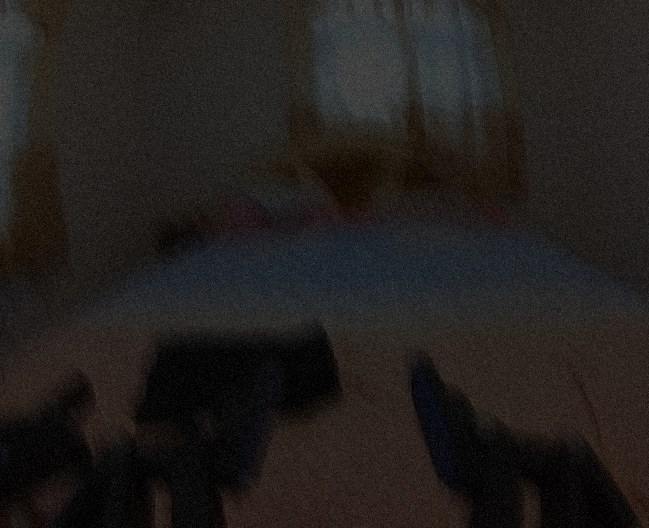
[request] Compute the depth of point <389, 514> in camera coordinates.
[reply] I'd say 0.20 m.
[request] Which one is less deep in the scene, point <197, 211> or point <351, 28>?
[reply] Looks like point <351, 28>.
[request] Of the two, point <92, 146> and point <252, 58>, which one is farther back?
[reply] My answer is point <252, 58>.
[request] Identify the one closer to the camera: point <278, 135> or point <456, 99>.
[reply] That would be point <456, 99>.
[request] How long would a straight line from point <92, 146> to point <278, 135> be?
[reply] They're about 1.15 m apart.
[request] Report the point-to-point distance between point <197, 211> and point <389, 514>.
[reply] The distance is about 2.09 m.
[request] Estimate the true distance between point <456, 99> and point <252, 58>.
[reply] Somewhere around 1.30 m.
